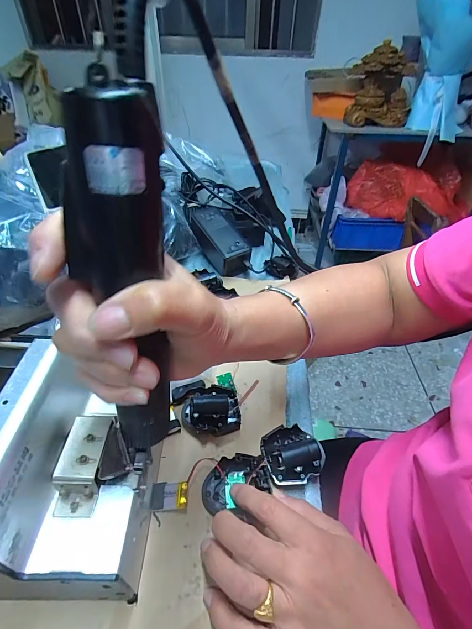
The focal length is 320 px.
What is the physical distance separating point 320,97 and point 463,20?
1.679 ft

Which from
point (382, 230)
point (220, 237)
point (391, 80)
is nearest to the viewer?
point (220, 237)

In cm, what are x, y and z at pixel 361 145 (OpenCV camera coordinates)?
(53.1, -71.9, 136.8)

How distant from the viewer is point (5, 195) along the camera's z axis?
416 mm

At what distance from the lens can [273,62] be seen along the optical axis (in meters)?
1.54

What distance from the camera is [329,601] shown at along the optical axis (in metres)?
0.21

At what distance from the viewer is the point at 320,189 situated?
1.69m

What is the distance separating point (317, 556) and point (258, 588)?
0.04 m

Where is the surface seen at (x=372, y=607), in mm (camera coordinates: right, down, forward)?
(89, 192, 211)

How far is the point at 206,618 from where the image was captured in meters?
0.23

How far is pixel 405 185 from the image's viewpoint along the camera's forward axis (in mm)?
1424

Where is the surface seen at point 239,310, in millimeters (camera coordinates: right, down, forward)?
(3, -3, 231)

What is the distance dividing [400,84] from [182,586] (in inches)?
63.18

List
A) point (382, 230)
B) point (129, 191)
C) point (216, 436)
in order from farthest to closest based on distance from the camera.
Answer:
1. point (382, 230)
2. point (216, 436)
3. point (129, 191)

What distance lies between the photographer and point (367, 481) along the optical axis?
0.36 meters

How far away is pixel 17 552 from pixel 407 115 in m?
1.63

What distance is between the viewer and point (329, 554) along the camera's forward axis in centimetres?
22.1

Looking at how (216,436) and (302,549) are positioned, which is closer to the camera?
(302,549)

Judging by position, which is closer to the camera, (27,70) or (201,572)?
(201,572)

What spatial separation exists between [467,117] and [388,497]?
5.114ft

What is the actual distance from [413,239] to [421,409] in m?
0.67

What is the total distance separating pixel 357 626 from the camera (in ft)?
0.67
